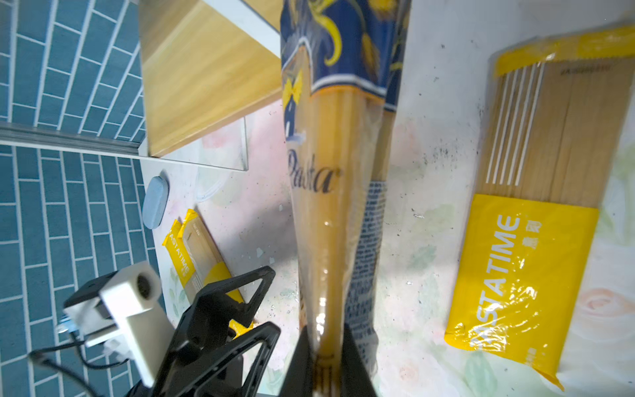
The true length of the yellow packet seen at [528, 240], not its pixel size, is 142 mm.
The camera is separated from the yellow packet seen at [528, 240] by 201 mm.
